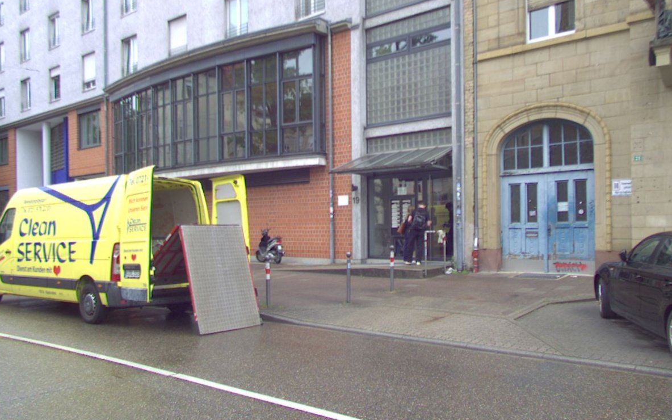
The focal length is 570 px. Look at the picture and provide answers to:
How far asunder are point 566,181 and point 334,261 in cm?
716

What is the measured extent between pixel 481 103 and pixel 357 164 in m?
4.27

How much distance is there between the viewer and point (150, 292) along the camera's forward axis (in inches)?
326

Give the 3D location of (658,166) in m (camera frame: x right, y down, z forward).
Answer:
(6.62, -0.85, 11.72)

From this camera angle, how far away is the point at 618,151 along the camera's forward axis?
41.3ft

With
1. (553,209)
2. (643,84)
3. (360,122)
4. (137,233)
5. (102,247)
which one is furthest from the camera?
(360,122)

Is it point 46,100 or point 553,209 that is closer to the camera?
point 553,209

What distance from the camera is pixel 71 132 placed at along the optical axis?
28718 mm

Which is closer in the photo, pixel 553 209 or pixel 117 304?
pixel 117 304

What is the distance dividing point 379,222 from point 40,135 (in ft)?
84.7

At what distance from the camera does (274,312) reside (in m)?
9.99

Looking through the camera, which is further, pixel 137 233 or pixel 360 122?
pixel 360 122

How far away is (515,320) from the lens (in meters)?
8.70

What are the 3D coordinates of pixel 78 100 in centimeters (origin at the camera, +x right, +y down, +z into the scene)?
(-1285, -530, 2822)

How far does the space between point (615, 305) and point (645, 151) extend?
4.73 m

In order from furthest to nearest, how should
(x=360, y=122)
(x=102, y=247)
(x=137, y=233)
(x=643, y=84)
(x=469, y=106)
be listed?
1. (x=360, y=122)
2. (x=469, y=106)
3. (x=643, y=84)
4. (x=102, y=247)
5. (x=137, y=233)

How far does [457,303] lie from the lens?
1024 cm

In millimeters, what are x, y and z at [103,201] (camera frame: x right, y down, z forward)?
(-3839, -136, 9322)

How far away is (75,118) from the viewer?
93.0 ft

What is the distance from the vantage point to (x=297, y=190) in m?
18.7

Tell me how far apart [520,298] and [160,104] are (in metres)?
18.2

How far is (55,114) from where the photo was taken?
29409 mm

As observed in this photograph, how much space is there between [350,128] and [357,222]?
9.19ft
